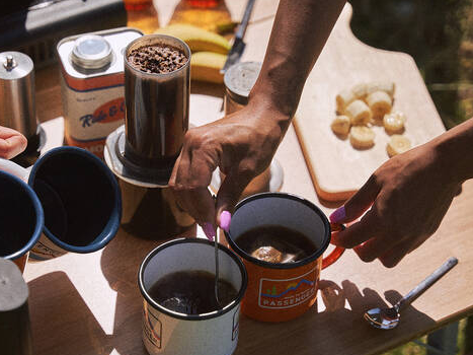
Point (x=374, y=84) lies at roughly 45.4 inches from the camera.
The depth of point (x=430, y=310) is 38.6 inches.
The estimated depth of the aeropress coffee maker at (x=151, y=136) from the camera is 38.1 inches.
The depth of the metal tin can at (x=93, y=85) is 41.1 inches.
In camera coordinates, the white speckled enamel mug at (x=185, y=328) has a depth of 34.6 inches.
